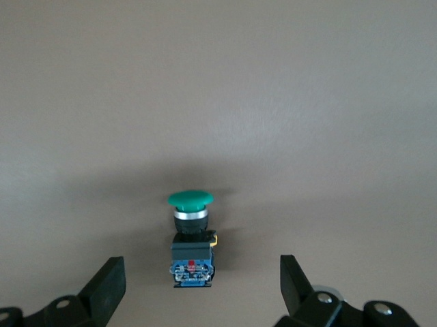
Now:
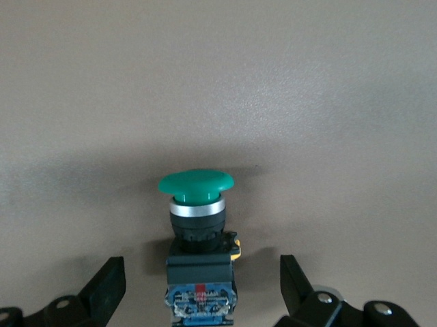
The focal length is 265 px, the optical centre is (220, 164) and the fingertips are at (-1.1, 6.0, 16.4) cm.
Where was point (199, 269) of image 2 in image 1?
[191, 251]
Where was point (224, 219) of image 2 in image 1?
[207, 221]
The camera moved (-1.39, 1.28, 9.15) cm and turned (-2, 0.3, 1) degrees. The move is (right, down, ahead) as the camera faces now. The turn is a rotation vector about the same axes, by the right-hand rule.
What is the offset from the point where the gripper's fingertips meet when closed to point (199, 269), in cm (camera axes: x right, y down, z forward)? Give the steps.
Same point in image 1: (191, 251)
Lens distortion: small
Without the rotation = (191, 251) rotated by (2, -0.3, -1) degrees = (191, 241)
Parallax in y = 241 − 269 = -28 px
Pixels from centre = 241 − 164 = 77 px
Depth = (focal length × move down − pixels from centre × move ahead) ÷ parallax = (265 × 1.28 − 77 × 9.15) ÷ (-28) = (339.2 − 704.55) ÷ (-28) = -365.35 ÷ (-28) = 13.0 cm
Right of the camera = (x − centre x) × depth ÷ focal length = (199 − 220) × 13.0 ÷ 265 = -1.0 cm
Down from the camera = (y − centre y) × depth ÷ focal length = (269 − 164) × 13.0 ÷ 265 = 5.2 cm
Offset = (right, down, depth) − fingertips = (-1.0, 5.2, 13.0) − (-1.1, 6.0, 16.4) = (0.1, -0.8, -3.4) cm
Between the fingers? maybe
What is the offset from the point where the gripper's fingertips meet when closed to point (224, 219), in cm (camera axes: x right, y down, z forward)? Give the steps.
Same point in image 1: (207, 221)
Lens distortion: small
Without the rotation = (207, 221) rotated by (2, -0.3, -1) degrees = (207, 212)
Parallax in x = 207 − 224 = -17 px
Pixels from centre = 207 − 220 = -13 px
Depth = (focal length × move right − pixels from centre × move ahead) ÷ parallax = (265 × (-1.39) − (-13) × 9.15) ÷ (-17) = (-368.35 − (-118.95)) ÷ (-17) = -249.4 ÷ (-17) = 14.7 cm
Right of the camera = (x − centre x) × depth ÷ focal length = (224 − 220) × 14.7 ÷ 265 = 0.2 cm
Down from the camera = (y − centre y) × depth ÷ focal length = (219 − 164) × 14.7 ÷ 265 = 3.1 cm
Offset = (right, down, depth) − fingertips = (0.2, 3.1, 14.7) − (-1.1, 6.0, 16.4) = (1.3, -2.9, -1.7) cm
Between the fingers? no
